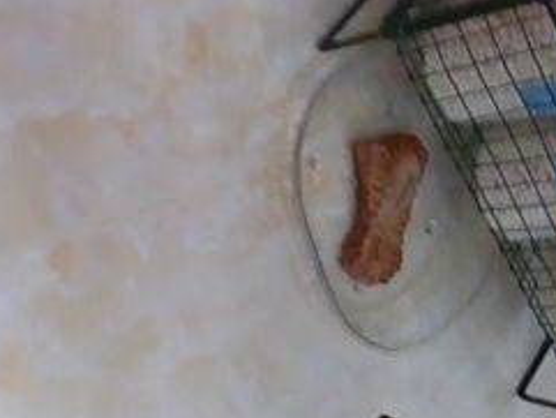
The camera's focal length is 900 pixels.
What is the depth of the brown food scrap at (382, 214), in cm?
43.8
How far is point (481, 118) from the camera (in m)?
0.40
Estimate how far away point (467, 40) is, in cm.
36.6
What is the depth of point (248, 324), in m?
0.40
